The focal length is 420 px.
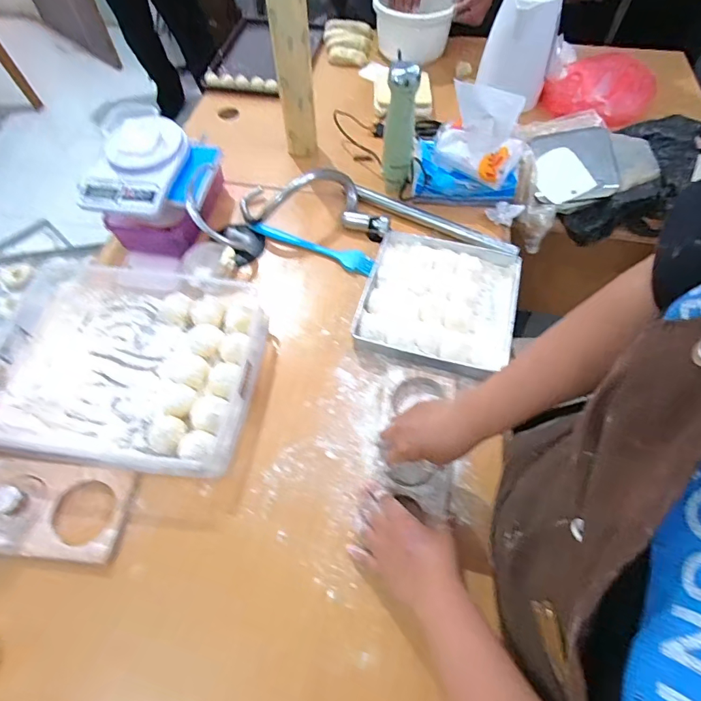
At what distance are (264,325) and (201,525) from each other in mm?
294

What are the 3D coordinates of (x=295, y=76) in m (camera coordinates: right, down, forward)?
(-0.099, -0.495, 0.756)

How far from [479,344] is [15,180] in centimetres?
208.4

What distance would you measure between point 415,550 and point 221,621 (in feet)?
0.810

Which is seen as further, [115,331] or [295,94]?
[295,94]

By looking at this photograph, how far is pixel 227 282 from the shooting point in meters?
0.630

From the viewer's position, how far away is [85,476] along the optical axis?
53.7 centimetres

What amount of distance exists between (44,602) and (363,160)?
86.8 cm

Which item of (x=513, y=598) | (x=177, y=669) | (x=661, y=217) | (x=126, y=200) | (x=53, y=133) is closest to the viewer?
(x=513, y=598)

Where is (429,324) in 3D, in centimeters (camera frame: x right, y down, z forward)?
(12.1, -4.1, 64.3)

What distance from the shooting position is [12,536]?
50.0cm

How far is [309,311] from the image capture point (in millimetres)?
679

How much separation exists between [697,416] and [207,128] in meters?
1.025

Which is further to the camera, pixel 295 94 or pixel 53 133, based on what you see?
pixel 53 133

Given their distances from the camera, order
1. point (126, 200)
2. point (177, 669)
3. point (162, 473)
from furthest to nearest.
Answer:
point (126, 200) → point (162, 473) → point (177, 669)

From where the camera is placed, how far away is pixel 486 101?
65.3 centimetres

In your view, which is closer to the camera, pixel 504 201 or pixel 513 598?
pixel 513 598

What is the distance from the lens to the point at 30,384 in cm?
58.9

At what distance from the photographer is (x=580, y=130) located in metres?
0.806

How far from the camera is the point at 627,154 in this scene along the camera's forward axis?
765 millimetres

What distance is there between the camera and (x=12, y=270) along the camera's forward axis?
1.018 m

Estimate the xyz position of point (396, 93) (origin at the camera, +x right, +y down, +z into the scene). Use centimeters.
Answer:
(7.3, -40.7, 66.4)

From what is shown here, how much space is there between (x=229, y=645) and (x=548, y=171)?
905 millimetres
